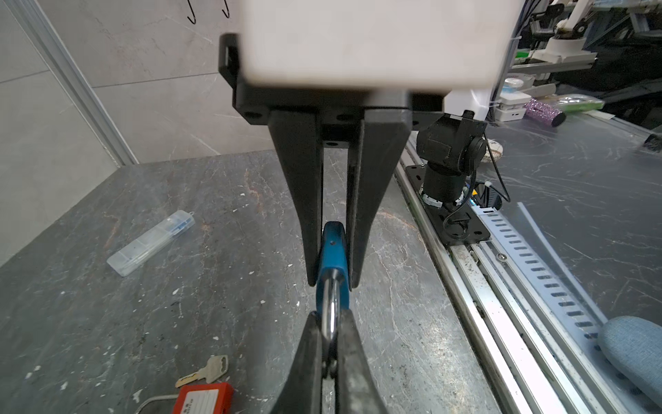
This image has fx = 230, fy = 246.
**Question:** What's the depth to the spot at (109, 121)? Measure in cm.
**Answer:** 61.4cm.

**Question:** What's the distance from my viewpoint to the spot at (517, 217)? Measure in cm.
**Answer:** 37.0cm.

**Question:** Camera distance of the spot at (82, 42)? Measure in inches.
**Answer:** 20.6in.

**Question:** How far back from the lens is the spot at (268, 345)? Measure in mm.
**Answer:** 263mm.

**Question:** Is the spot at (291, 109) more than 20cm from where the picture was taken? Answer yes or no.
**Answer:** No.

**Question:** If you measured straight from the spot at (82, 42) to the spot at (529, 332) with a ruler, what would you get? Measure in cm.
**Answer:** 94.4cm.

